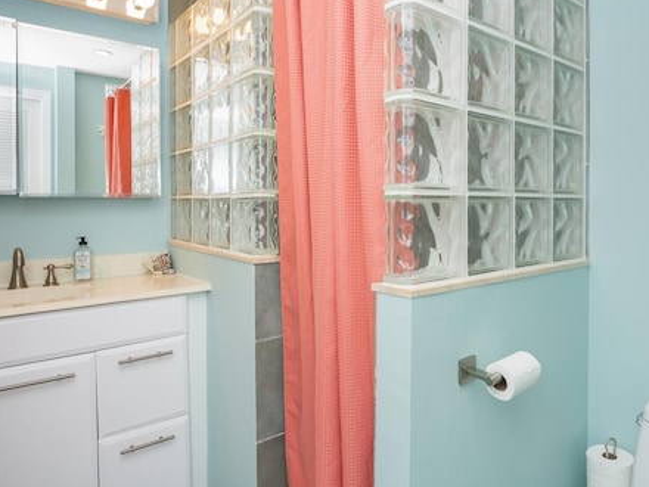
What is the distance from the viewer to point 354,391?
1.29 meters

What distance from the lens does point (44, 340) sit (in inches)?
65.1

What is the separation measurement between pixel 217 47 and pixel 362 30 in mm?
919

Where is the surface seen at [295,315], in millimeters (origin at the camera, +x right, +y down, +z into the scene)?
(-92, 242, 1610)

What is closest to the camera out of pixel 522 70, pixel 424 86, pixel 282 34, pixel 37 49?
pixel 424 86

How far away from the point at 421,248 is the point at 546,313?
54 cm

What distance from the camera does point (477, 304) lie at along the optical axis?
115 cm

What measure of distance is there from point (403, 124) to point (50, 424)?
154 cm

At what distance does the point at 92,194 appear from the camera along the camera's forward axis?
219 centimetres

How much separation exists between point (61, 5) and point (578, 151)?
220cm

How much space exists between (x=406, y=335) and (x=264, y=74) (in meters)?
1.08

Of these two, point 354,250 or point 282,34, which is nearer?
point 354,250

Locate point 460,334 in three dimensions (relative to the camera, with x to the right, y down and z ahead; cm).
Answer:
(34, 22, 112)

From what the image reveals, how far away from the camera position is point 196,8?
208 cm

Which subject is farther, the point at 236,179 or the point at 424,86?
the point at 236,179

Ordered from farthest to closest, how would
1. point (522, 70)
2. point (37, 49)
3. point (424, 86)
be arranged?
point (37, 49)
point (522, 70)
point (424, 86)

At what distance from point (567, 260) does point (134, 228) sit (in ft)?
6.30

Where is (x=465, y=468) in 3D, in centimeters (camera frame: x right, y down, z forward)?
(35, 56, 115)

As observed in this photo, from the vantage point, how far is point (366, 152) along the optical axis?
1186mm

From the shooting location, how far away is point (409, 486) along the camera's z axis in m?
1.03

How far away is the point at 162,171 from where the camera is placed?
7.83 feet

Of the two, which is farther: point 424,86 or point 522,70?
point 522,70

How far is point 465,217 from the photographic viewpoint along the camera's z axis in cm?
114
